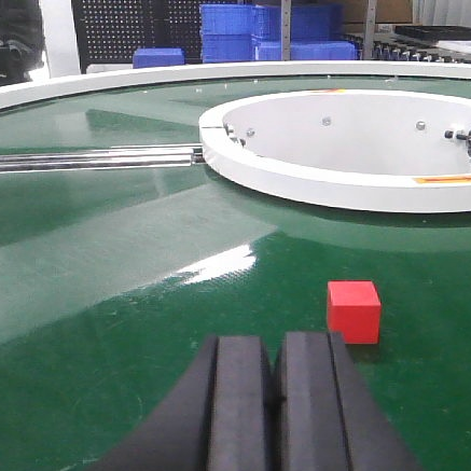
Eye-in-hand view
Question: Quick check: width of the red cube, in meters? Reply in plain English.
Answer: I'd estimate 0.039 m.

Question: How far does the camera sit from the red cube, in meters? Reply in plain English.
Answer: Approximately 0.387 m.

